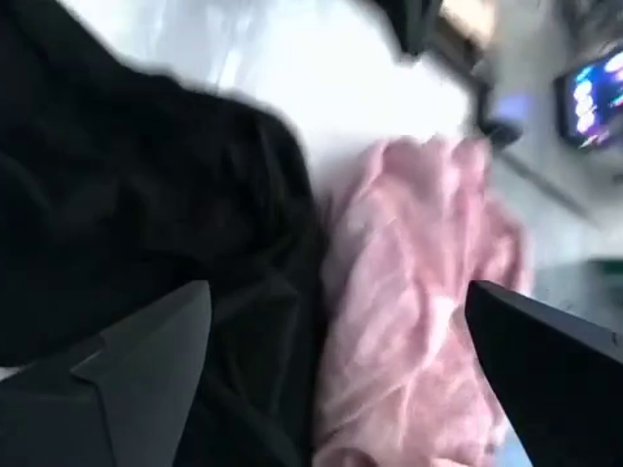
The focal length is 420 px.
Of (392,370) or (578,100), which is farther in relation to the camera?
(578,100)

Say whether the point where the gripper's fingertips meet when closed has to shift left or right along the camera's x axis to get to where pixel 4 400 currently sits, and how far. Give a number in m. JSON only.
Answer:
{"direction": "left", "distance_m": 0.038}

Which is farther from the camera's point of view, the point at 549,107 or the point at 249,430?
the point at 549,107

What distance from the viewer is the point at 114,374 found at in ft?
0.21

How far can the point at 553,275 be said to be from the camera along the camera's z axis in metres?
2.46

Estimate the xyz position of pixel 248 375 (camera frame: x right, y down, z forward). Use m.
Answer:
(-0.043, 0.096, 0.285)

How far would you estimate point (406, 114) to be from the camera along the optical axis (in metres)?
0.50

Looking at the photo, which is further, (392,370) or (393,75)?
(393,75)

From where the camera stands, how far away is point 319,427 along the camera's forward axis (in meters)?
0.30

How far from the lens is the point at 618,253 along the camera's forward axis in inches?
119.13

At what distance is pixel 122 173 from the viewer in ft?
0.82

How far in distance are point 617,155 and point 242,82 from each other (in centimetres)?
365.0

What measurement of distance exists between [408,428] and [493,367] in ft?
0.72

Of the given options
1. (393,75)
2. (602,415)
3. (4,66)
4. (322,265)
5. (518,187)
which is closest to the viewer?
(602,415)

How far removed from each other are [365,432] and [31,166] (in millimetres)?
262

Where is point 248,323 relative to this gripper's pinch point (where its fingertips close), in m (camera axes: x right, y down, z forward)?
(-0.050, 0.043, 0.179)

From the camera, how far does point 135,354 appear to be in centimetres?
6.9

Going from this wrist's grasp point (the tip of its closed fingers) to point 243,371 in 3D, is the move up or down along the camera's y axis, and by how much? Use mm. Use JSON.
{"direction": "down", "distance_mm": 75}

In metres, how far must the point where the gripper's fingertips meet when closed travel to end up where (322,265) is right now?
0.21

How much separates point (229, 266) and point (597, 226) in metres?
3.31

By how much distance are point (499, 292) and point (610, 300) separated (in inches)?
131.64

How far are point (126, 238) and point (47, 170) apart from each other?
0.06 meters

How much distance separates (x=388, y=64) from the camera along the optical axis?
49.8cm

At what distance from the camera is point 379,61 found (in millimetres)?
488

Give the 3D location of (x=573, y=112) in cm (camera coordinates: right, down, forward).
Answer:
(173.1, -80.4, 284.5)

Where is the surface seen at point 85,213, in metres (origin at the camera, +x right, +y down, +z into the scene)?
(-0.132, -0.012, 0.241)

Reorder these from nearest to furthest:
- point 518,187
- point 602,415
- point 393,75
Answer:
point 602,415, point 393,75, point 518,187
